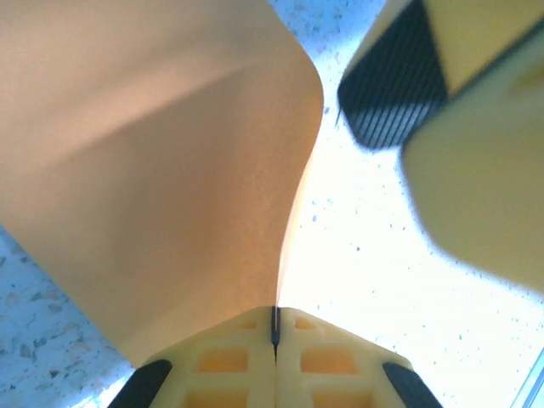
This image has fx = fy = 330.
[request] Which object lies further away from the lens, pixel (347, 354) or the paper at pixel (153, 170)?
[reply] the paper at pixel (153, 170)
[request] I want the one farther from the camera, pixel (331, 283) or pixel (91, 291).
[reply] pixel (331, 283)
[request] I want the one farther from the camera, pixel (280, 22) or pixel (195, 350).
[reply] pixel (280, 22)
[request] How far is pixel (456, 321) located from the paper at pixel (153, 170)?
[reply] 17.7 centimeters
[request] Distance of pixel (456, 321) from camera < 12 centimeters?
[reply] no
[request] Guess how far pixel (314, 59) is from the lens.
[reply] 12.8 centimeters
[request] Using depth, how far is pixel (347, 354) from pixel (331, 283)?
[reply] 7.0 centimeters
